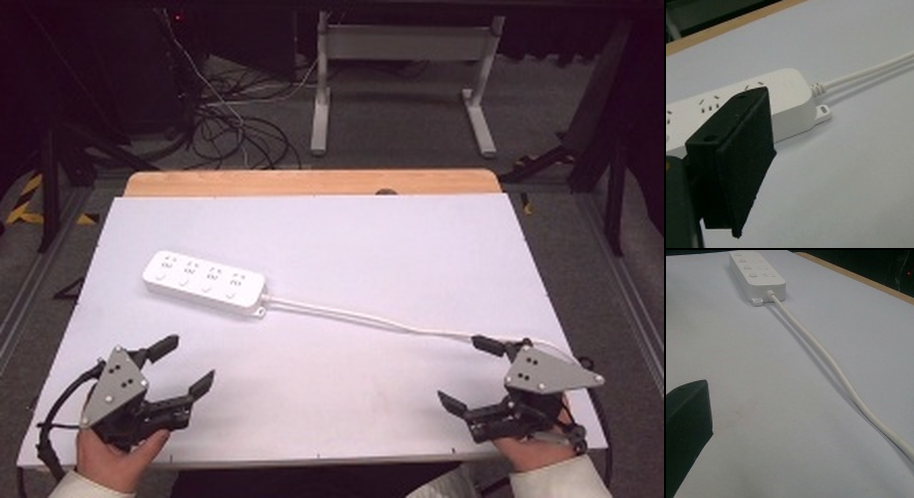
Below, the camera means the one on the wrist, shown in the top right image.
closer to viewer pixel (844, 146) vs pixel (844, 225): pixel (844, 225)
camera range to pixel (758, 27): 493 mm
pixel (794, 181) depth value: 236 mm
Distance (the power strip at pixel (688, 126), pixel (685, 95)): 118 mm
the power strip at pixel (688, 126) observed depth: 266 mm
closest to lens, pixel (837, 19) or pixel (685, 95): pixel (685, 95)
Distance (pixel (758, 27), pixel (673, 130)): 283 mm
